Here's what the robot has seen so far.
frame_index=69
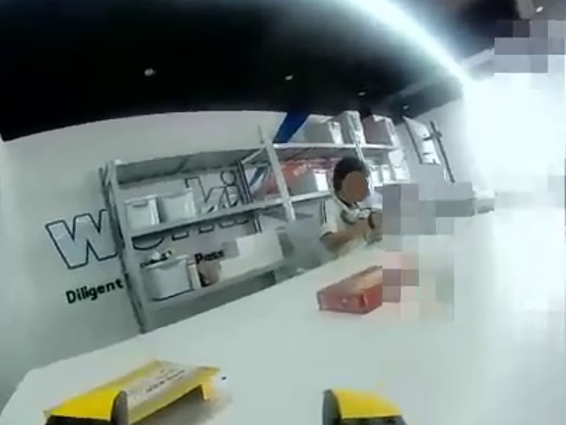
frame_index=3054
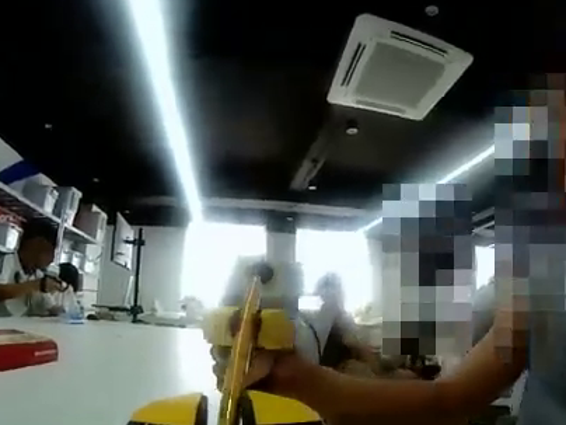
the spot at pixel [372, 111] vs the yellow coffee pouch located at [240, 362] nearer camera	yellow coffee pouch located at [240, 362]
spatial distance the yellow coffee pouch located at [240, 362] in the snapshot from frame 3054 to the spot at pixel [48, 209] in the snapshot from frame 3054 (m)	3.60
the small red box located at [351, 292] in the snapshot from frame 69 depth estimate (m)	0.64
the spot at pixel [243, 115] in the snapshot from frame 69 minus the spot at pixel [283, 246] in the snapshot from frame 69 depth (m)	0.86
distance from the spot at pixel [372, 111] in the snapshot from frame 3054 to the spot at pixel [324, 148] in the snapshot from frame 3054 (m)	0.84
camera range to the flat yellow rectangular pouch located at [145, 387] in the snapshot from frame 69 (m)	0.36
